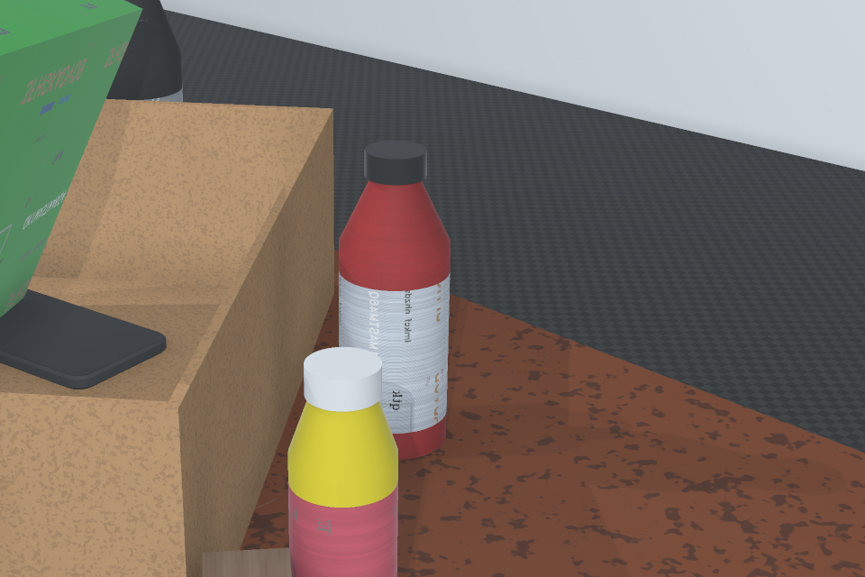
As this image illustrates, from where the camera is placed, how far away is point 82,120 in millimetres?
869

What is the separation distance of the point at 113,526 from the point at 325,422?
89 millimetres

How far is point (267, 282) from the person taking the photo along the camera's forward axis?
742 millimetres

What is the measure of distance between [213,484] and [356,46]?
4399 millimetres

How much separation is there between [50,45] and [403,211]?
18.0cm

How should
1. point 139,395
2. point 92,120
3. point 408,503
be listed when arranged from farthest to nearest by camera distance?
point 92,120
point 139,395
point 408,503

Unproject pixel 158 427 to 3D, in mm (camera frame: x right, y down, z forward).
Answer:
(-101, 51, 574)

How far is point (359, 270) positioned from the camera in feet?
2.468

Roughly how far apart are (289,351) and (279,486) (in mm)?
88

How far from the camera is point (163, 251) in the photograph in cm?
97.9

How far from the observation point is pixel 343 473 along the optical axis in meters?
0.591

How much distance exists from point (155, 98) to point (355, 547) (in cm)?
44.9

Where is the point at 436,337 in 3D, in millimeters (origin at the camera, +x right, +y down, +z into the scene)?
(2, 24, 771)

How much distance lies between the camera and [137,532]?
1.943ft

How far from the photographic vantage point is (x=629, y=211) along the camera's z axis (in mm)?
3631

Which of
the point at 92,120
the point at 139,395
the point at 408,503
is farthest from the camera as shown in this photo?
the point at 92,120

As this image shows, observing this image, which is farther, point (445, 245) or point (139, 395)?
point (139, 395)

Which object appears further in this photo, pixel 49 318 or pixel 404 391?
pixel 49 318

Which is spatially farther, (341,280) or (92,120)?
(92,120)

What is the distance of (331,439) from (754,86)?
3.645 metres

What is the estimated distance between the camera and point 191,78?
15.237 feet

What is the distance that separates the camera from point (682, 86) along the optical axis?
13.849ft

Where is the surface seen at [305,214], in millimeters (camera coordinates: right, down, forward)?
(-69, -41, 852)
